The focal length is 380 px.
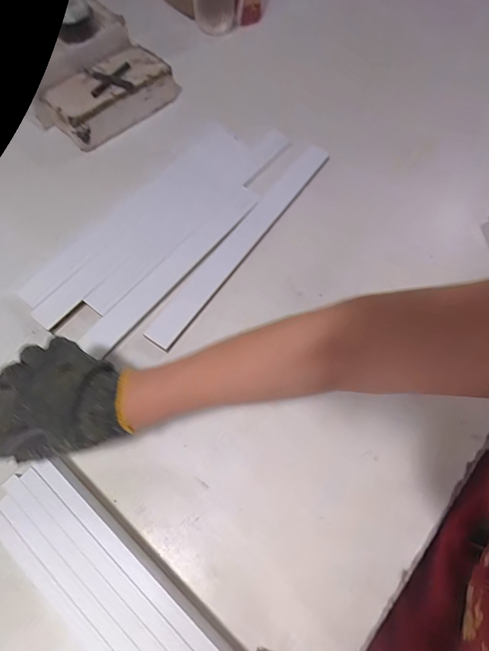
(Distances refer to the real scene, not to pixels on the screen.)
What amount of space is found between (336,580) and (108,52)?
88.0cm

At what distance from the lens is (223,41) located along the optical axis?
0.86 meters

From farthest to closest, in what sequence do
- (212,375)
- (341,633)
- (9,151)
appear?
(9,151)
(341,633)
(212,375)

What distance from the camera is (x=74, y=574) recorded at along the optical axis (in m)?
0.37

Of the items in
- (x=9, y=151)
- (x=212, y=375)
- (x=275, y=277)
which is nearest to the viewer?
(x=212, y=375)

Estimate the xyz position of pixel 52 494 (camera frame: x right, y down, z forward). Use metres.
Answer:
(-0.200, 0.176, 0.397)

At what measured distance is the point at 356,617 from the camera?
0.39 metres

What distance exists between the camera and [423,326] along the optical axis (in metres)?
0.26

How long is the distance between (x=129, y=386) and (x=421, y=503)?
34.7 centimetres

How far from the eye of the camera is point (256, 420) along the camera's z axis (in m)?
0.46

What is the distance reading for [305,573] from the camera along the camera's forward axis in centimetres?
40.4

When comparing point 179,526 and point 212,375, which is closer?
point 212,375

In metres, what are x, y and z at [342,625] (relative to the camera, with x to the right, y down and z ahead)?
(0.099, 0.302, 0.384)

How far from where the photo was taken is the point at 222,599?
0.39m

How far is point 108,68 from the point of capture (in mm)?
680

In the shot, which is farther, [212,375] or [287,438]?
[287,438]

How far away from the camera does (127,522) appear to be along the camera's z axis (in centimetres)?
42.2

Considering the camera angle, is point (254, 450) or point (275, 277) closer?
point (254, 450)

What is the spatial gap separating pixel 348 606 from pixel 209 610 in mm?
142

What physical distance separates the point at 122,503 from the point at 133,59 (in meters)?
0.73

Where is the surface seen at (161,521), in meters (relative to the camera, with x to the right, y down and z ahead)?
(-0.092, 0.217, 0.422)

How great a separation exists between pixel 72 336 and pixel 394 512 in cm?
45.7

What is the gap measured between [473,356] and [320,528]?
0.947 feet
